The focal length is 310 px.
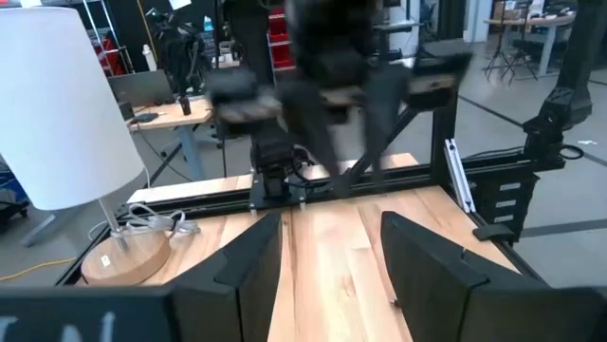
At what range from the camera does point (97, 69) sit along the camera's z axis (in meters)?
0.44

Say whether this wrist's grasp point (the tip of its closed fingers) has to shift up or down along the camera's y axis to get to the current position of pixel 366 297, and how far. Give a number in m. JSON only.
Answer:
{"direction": "down", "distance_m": 0.160}

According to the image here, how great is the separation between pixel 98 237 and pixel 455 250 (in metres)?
0.73

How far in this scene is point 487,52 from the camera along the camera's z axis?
477.0 centimetres

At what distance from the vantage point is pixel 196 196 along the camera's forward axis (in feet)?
2.41

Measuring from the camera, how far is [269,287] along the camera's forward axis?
8.5 centimetres

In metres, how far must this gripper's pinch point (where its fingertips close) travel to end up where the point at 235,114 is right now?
0.14

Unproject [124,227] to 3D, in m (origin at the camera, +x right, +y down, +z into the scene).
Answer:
(-0.334, 0.099, 0.561)

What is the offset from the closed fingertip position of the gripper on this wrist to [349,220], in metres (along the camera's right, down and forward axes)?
(0.076, 0.074, 0.501)

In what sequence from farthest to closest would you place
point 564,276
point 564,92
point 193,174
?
point 193,174, point 564,276, point 564,92

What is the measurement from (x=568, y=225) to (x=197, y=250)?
201.6cm

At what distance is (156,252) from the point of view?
0.55 meters

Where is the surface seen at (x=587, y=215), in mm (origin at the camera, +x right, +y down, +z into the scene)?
(1632, 240, 1762)

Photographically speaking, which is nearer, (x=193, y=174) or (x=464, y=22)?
(x=464, y=22)

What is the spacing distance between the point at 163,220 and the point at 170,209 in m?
0.13

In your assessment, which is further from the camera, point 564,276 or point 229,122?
point 564,276

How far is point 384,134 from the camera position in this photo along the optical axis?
206mm

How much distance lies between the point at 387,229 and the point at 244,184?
70.9 cm

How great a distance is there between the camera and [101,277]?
0.50m

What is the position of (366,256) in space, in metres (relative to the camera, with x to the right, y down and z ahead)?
(0.102, 0.139, 0.518)

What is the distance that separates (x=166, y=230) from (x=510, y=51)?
18.594 ft

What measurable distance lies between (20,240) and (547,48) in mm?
6251

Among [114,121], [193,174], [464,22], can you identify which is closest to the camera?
[114,121]

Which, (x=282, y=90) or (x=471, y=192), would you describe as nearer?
(x=282, y=90)

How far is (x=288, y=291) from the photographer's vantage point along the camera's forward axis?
47.0 centimetres

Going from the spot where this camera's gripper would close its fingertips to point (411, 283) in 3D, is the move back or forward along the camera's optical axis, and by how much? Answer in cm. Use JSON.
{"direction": "back", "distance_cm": 2.7}

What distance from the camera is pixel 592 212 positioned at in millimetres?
1775
